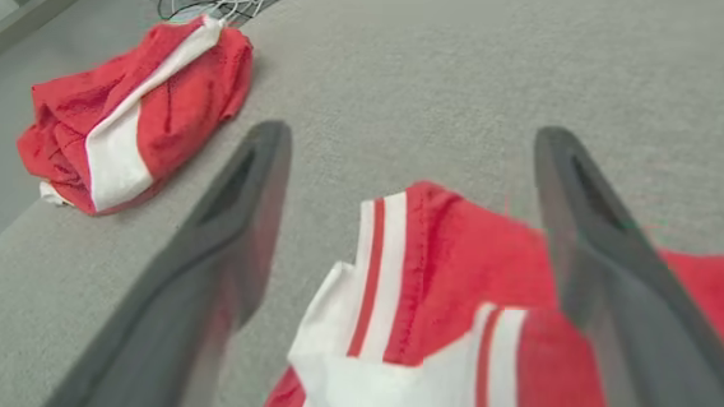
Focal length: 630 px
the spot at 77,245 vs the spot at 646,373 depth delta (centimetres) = 31.5
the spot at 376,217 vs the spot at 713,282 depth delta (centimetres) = 6.2
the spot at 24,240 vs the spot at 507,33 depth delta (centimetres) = 9.9
